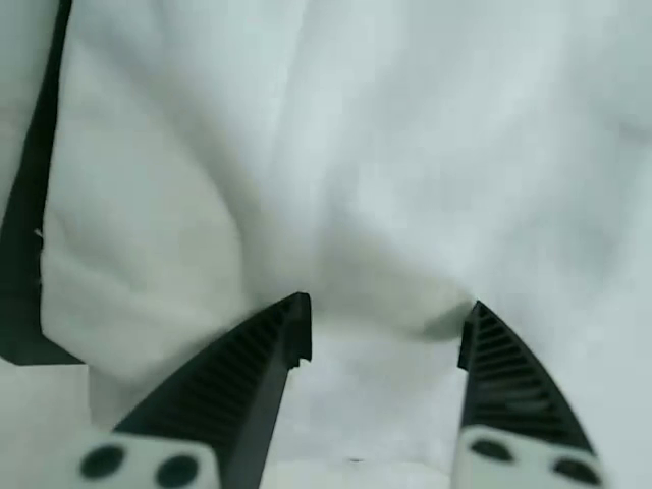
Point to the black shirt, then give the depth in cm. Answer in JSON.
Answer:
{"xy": [29, 214], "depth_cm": 11.6}

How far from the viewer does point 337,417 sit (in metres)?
0.154

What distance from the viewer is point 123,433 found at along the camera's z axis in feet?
0.282

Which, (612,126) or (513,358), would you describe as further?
(612,126)

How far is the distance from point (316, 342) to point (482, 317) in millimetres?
51

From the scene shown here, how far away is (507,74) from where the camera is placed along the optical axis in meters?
0.137

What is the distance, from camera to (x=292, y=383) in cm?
14.7

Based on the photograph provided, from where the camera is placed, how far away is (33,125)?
4.70 inches

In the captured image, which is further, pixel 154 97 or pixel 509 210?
pixel 509 210

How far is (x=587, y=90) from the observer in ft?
0.473

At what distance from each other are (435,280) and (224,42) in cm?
8.9

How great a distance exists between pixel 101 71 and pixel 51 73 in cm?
1.8

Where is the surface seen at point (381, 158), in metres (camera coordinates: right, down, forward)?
(0.013, -0.025, 0.133)

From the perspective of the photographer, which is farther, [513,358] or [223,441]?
[513,358]

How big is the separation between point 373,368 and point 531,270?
6.2 cm

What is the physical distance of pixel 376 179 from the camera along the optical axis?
5.25 inches

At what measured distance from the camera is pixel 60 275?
11.6cm

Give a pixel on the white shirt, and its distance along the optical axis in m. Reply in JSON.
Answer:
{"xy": [336, 173], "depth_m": 0.130}

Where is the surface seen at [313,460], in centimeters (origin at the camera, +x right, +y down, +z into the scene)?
(-0.8, 7.5, 16.0)
